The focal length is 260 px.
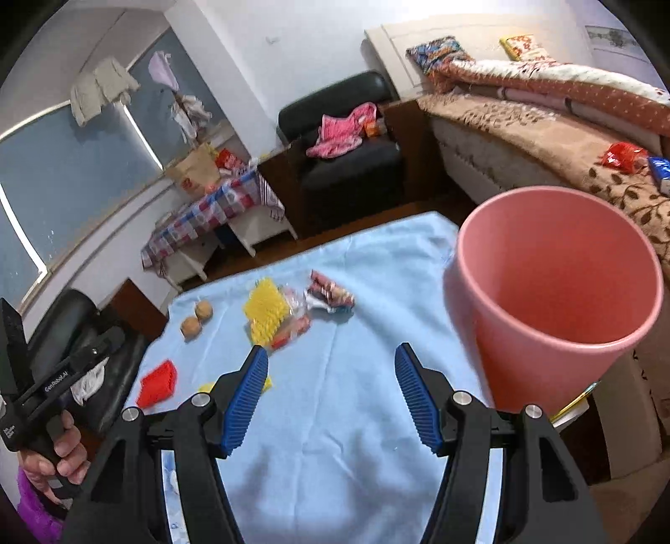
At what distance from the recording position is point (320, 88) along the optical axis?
146.7 cm

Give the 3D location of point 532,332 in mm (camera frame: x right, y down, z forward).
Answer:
(124, 30, 123)

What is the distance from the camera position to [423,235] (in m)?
0.29

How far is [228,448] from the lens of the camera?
6.1cm

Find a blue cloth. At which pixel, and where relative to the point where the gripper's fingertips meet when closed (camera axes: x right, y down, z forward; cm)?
(356, 377), offset (1.9, 4.4, 8.4)

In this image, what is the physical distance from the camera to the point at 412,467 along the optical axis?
0.434 ft

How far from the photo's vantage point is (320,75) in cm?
139.7

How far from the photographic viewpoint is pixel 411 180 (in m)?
1.21

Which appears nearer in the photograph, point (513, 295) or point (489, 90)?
point (513, 295)

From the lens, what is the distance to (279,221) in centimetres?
152.2

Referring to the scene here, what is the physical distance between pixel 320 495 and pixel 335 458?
34 mm

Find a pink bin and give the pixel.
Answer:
[557,293]

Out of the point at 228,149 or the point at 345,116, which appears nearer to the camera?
the point at 345,116

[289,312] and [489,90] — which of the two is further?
[489,90]

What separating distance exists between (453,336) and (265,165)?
1319 mm

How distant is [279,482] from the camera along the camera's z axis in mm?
163

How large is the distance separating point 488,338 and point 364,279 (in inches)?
6.09

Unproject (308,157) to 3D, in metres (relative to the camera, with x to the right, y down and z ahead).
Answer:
(-0.146, -0.760, 1.407)

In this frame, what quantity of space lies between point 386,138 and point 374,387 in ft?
4.52
